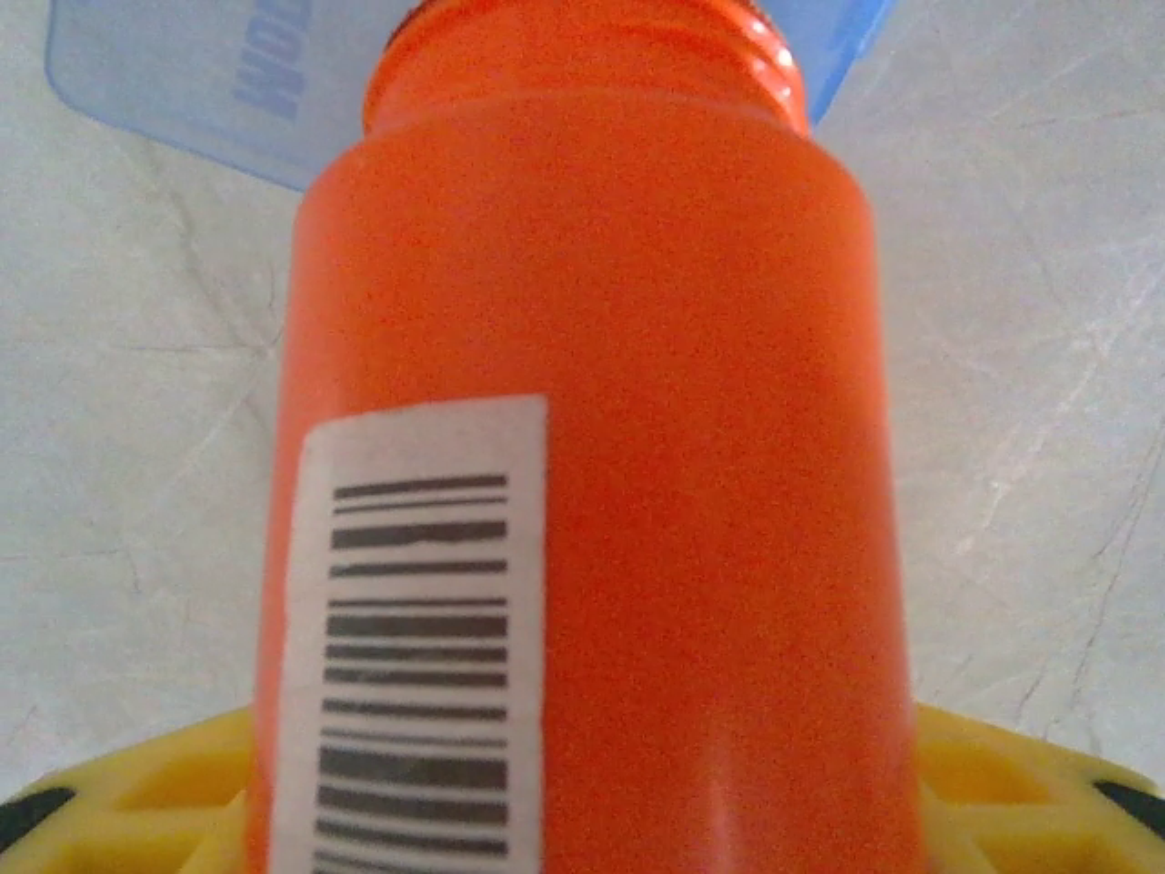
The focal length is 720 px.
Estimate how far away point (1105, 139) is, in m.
0.098
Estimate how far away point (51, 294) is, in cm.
12.3
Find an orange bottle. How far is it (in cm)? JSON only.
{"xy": [583, 456], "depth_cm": 4.7}
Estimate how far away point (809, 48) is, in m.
0.094
